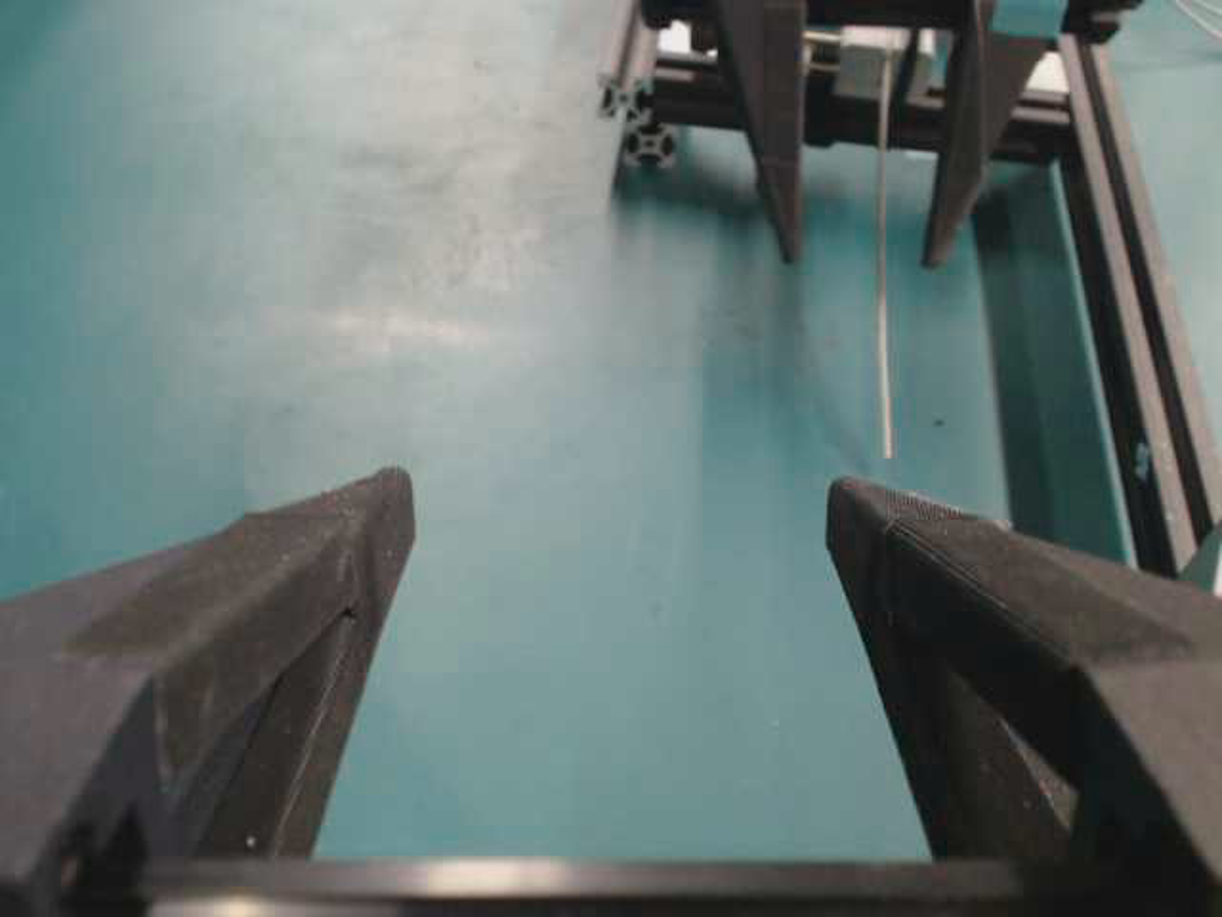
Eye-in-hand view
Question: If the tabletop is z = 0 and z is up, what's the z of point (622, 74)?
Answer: It's 30 mm up.

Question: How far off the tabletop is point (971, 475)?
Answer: Its height is 0 mm.

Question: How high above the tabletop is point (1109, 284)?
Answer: It's 31 mm up.

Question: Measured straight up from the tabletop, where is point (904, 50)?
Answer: It's 53 mm up.

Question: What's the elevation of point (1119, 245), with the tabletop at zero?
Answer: Its height is 31 mm.

